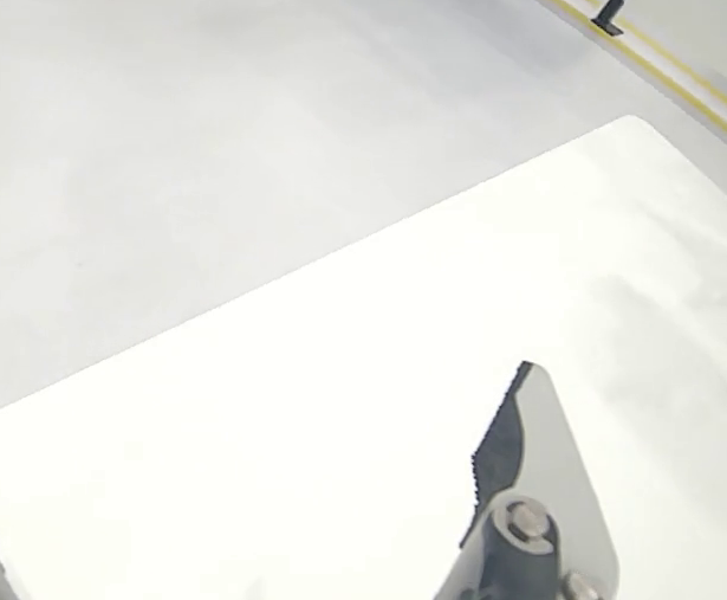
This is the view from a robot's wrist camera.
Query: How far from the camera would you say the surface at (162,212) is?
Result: The surface at (162,212) sits about 121.7 cm away.
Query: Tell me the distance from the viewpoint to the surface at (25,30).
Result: Maybe 140.3 cm.
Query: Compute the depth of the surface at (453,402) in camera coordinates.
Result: It's 42.2 cm away.
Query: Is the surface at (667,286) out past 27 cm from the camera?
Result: yes
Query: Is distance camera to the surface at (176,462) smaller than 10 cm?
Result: no
